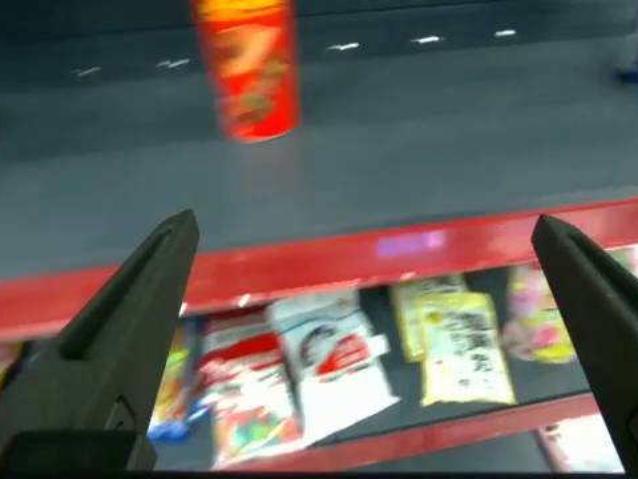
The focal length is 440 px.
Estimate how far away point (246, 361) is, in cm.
64.6
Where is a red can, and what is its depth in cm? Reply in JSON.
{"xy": [246, 27], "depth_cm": 32.6}
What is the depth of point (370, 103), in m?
0.443
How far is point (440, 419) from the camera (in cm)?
63.3
